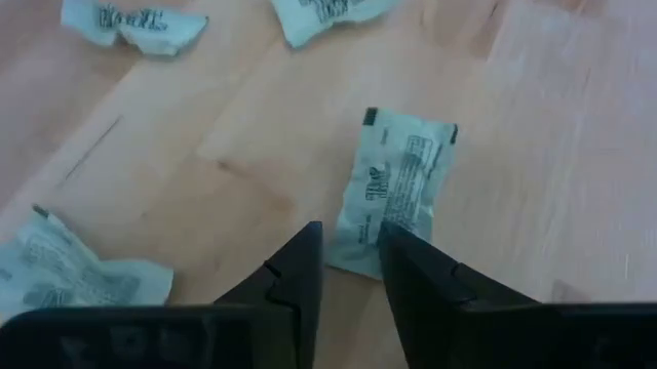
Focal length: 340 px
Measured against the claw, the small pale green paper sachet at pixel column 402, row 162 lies right.
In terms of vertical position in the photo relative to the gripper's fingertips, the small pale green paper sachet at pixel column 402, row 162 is further up.
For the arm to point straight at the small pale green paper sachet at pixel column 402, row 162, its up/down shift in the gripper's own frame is 0.9 inches up.
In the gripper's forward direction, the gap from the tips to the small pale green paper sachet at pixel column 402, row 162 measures 0.5 inches.
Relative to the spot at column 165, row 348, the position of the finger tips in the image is higher.
